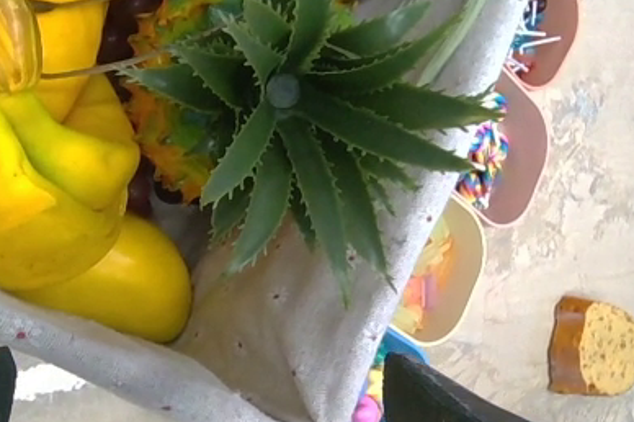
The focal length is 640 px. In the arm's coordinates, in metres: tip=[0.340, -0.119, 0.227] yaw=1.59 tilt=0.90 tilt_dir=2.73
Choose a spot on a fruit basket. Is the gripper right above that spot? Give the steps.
Fruit basket: pixel (54, 273)
Going straight down, the gripper lands at: (129, 335)
Gap right in the image: about -0.015 m
Gap up in the image: about 0.016 m
Image right, in the arm's axes = (cos(yaw), sin(yaw)) = (cos(1.59), sin(1.59)) = (-0.019, 1.000)
Image up, in the arm's axes = (-sin(yaw), cos(yaw)) = (-1.000, -0.019)
Move = gap right * image right + gap up * image up = -0.015 * (-0.019, 1.000) + 0.016 * (-1.000, -0.019) = (-0.016, -0.015) m
Target = tip + move = (0.340, -0.119) + (-0.016, -0.015) = (0.324, -0.134) m
Length of the move = sqrt((-0.016)^2 + (-0.015)^2) = 0.022 m
Lined up (within 0.02 m)? 0.022 >= 0.02, so no
